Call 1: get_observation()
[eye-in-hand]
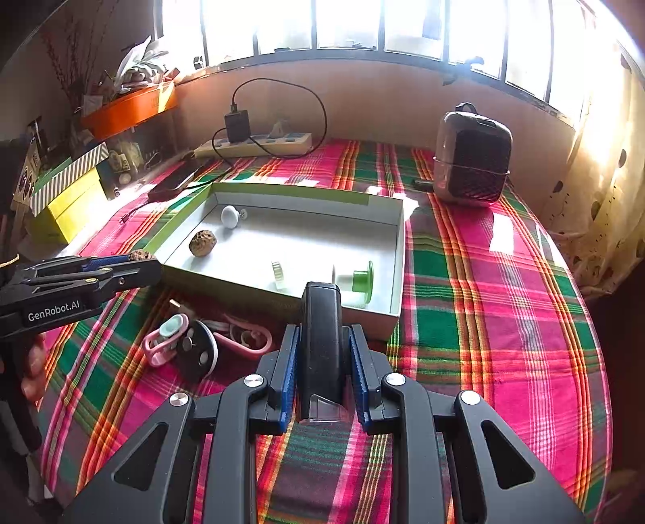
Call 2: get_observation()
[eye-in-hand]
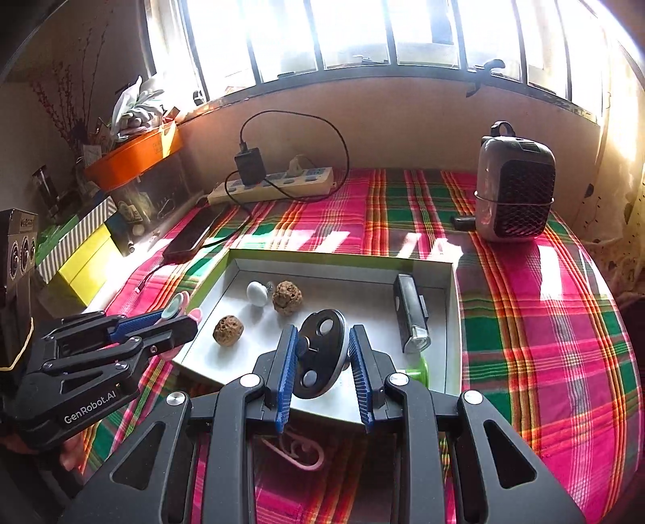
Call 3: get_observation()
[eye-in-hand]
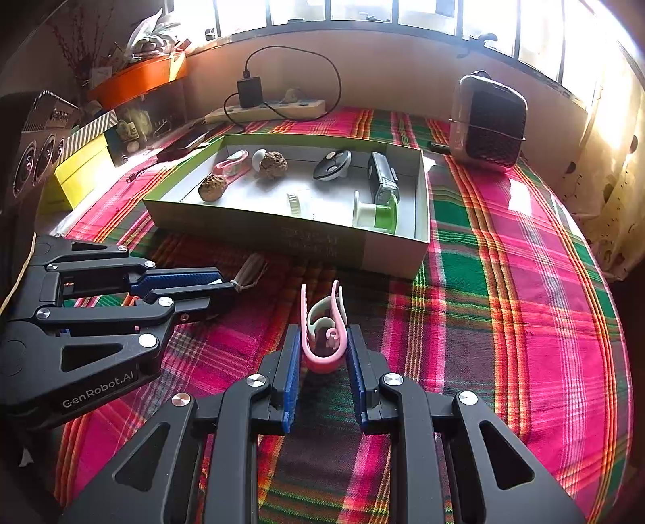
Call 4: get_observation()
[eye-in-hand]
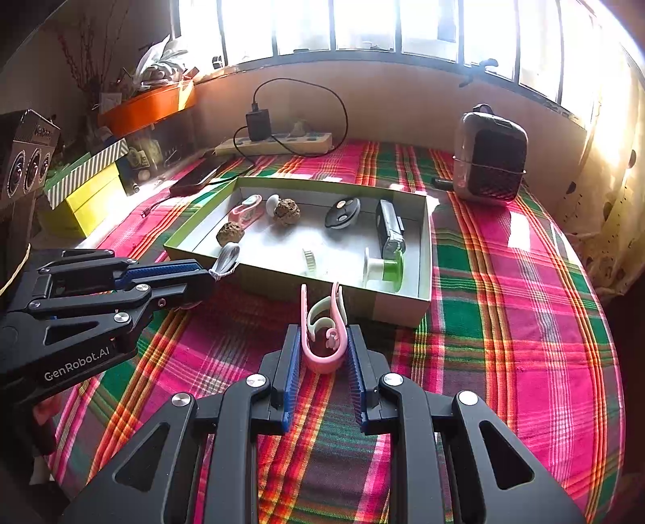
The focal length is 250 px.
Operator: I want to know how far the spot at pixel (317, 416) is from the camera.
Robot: 138 mm
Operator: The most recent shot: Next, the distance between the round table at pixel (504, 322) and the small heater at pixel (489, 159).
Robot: 218 mm
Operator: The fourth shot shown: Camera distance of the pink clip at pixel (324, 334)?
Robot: 119 mm
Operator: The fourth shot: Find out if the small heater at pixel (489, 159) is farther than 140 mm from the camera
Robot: Yes
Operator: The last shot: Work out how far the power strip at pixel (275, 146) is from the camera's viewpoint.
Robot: 451 mm
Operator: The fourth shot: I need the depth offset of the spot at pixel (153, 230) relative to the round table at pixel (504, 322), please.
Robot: 130 mm
